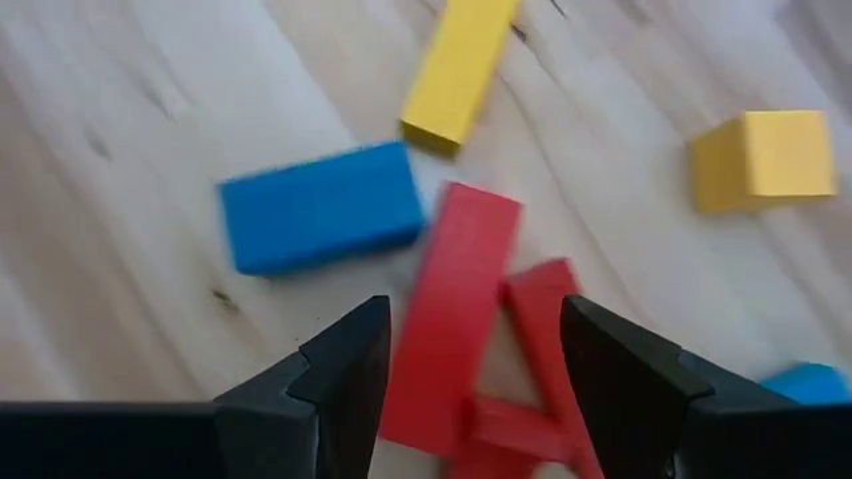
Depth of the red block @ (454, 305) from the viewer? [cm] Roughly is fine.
approximately 15 cm
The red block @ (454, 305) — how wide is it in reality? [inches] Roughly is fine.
approximately 1 in
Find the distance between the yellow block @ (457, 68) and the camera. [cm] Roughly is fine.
approximately 16 cm
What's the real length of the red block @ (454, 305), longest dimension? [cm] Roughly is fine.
approximately 9 cm
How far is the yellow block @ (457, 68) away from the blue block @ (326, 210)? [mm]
approximately 72 mm
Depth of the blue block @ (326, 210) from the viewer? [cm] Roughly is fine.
approximately 13 cm
